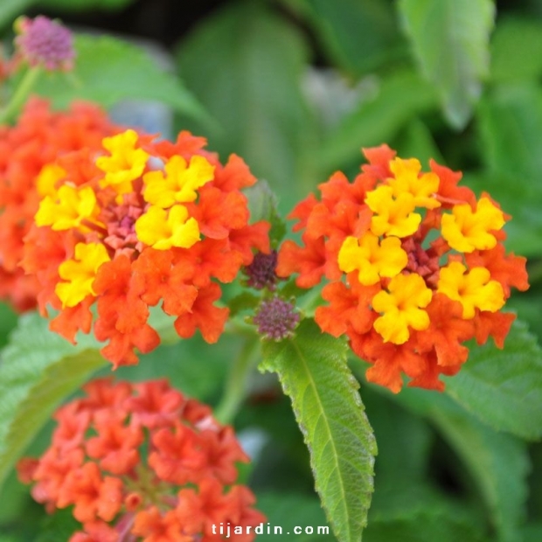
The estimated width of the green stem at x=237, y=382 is 3 mm.
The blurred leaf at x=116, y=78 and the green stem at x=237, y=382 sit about 73 mm from each other.
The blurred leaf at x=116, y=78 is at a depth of 245 mm.
